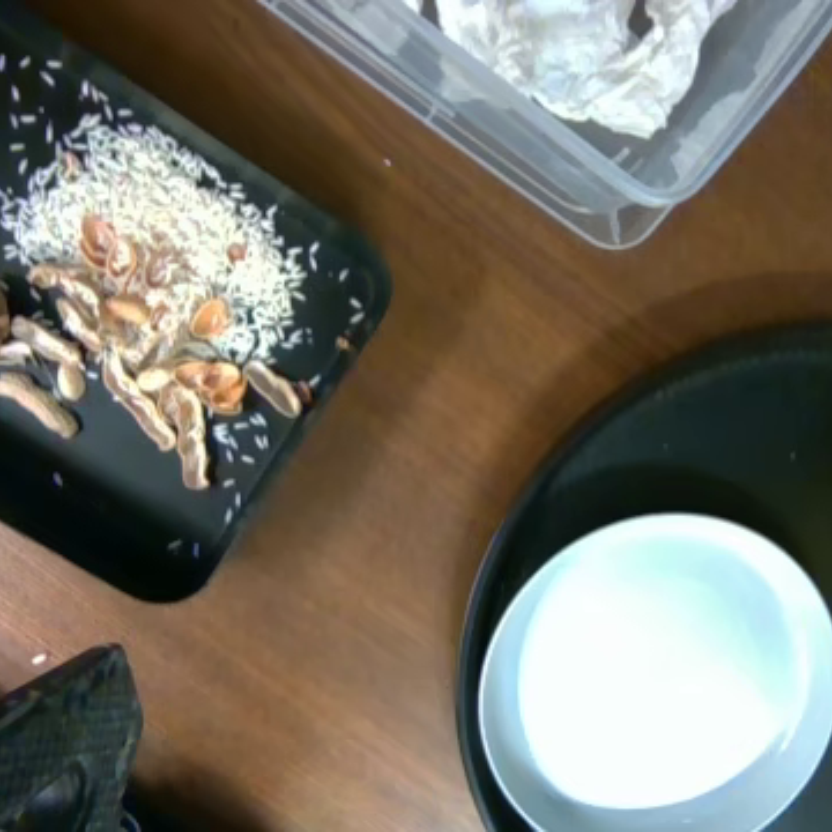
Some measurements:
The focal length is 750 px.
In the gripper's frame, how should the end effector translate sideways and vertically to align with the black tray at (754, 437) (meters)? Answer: 0.126 to the right / 0.107 down
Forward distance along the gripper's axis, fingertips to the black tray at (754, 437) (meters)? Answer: 0.271
